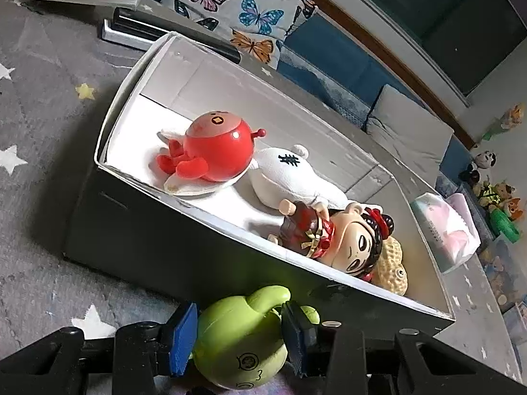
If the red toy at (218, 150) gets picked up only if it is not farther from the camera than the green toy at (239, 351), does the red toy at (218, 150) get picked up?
No
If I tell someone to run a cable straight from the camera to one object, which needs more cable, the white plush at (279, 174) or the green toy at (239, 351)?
The white plush
